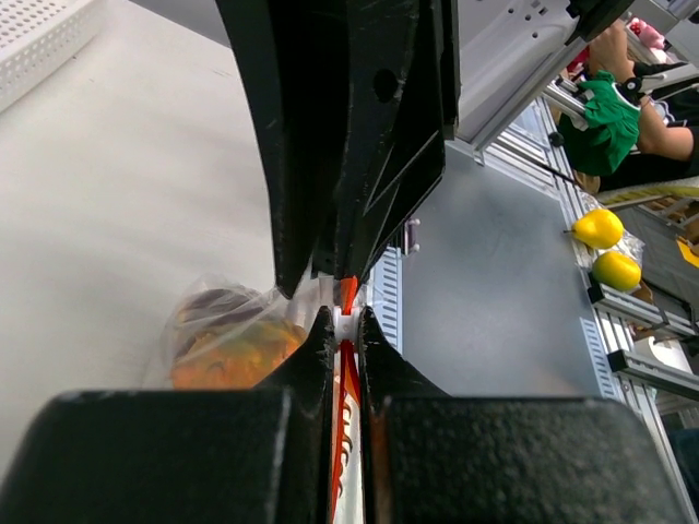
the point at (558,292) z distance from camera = 69.2 cm
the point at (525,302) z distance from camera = 63.4 cm
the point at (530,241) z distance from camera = 73.2 cm
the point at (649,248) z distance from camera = 316.4 cm
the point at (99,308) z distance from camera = 35.6 cm
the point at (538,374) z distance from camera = 56.5 cm
